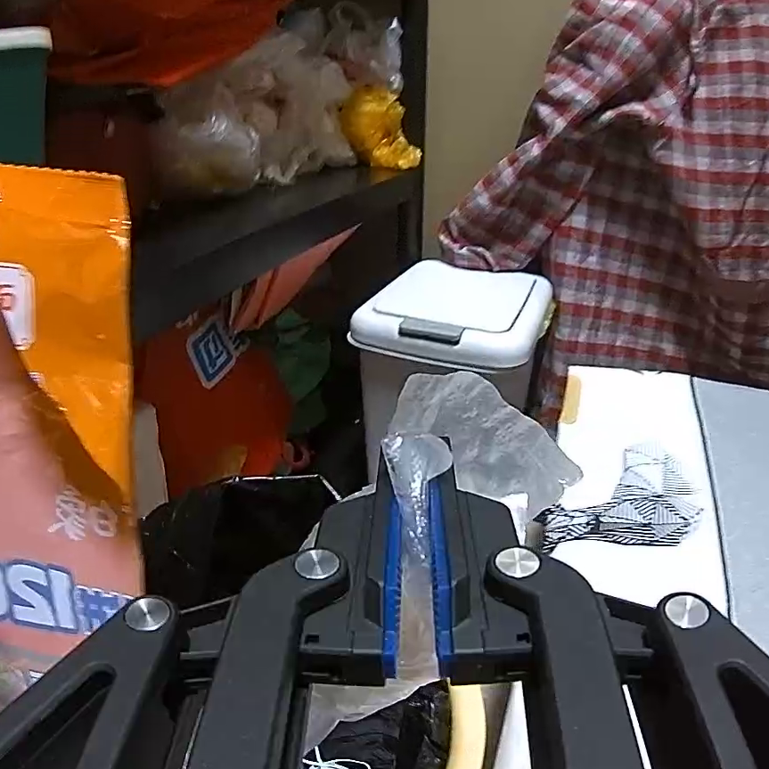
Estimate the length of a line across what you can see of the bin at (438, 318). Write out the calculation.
Physical size ≈ 19.0 cm
Opposite edges: (361, 374), (533, 348)
Apparent size = √((533 - 361)² + (374 - 348)²) = 174 px
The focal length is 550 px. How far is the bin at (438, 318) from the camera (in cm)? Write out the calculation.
Distance from the camera = focal length · physical size / apparent size = 550 · 19.0 / 174 = 60.1 cm
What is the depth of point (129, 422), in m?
0.163
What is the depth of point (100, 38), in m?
0.319
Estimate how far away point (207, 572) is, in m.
0.294
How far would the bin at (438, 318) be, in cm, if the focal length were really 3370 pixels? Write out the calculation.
Distance from the camera = focal length · physical size / apparent size = 3370 · 19.0 / 174 = 368.0 cm
